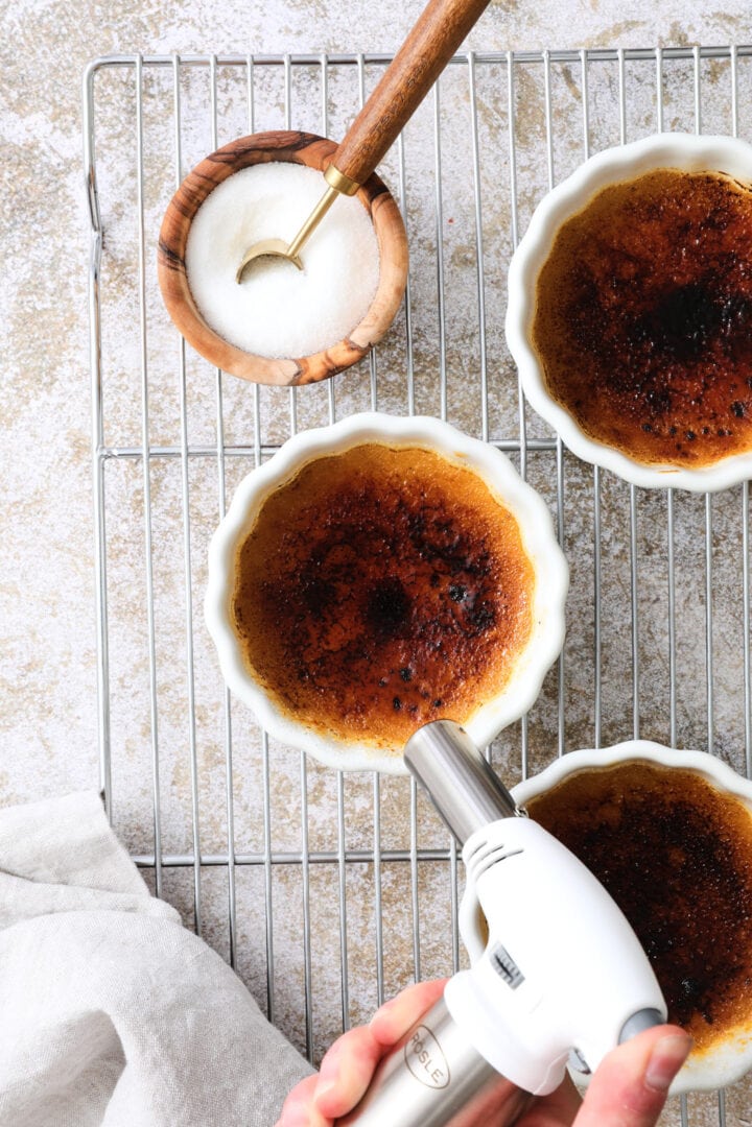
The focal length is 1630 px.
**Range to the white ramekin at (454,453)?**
around 54.5 centimetres

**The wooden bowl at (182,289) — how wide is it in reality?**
around 8.4 centimetres

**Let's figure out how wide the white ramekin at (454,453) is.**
around 12.0 centimetres

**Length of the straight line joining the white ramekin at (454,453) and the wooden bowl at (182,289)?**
around 10.7 centimetres

